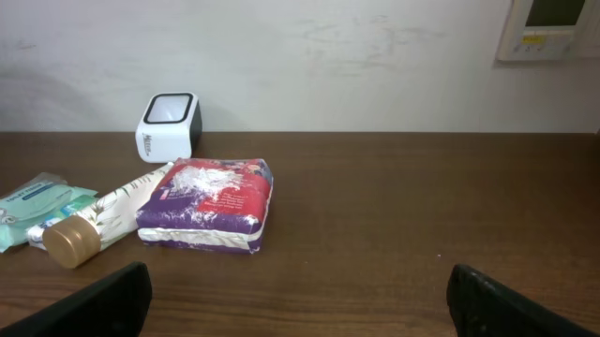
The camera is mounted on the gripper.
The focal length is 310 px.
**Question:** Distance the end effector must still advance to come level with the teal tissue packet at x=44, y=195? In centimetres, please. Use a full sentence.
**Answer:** The axial distance from the jaws to the teal tissue packet at x=44, y=195 is 23.6 centimetres.

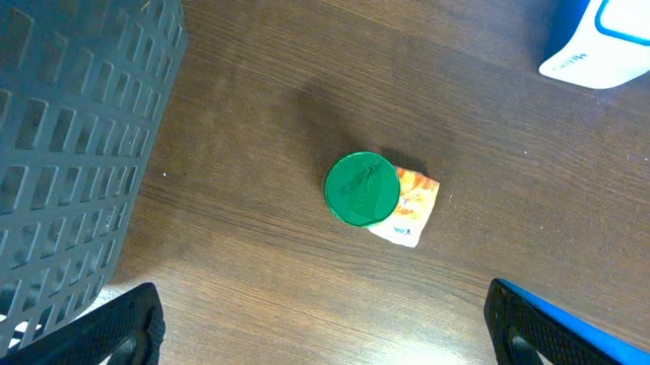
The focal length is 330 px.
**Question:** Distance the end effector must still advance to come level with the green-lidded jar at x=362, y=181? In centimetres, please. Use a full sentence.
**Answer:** The axial distance from the jaws to the green-lidded jar at x=362, y=181 is 18.7 centimetres.

